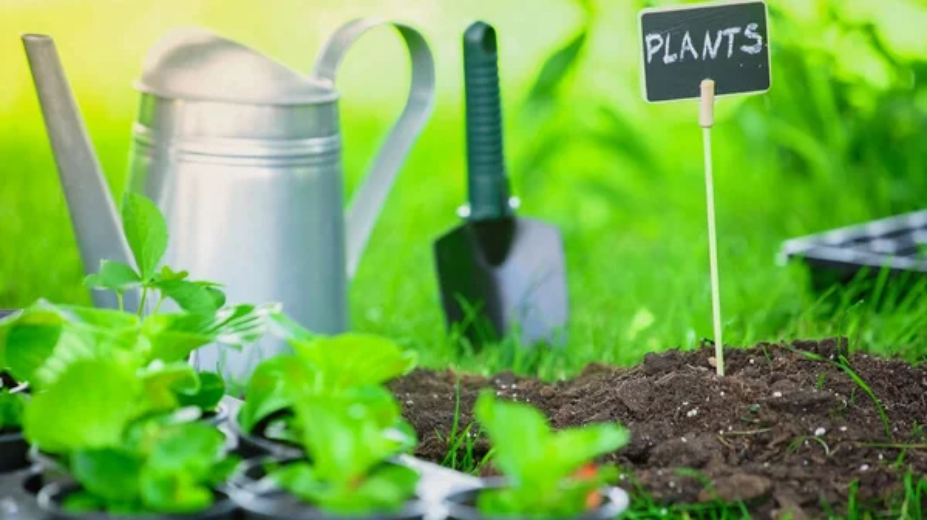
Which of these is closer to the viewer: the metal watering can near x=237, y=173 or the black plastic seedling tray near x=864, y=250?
The metal watering can

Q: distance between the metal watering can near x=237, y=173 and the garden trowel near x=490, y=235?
0.31m

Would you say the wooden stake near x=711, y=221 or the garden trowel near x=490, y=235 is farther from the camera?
The garden trowel

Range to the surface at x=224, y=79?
1.44m

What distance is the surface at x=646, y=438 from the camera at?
1.19m

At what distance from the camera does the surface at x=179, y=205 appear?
1.45m

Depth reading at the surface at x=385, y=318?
1.72m

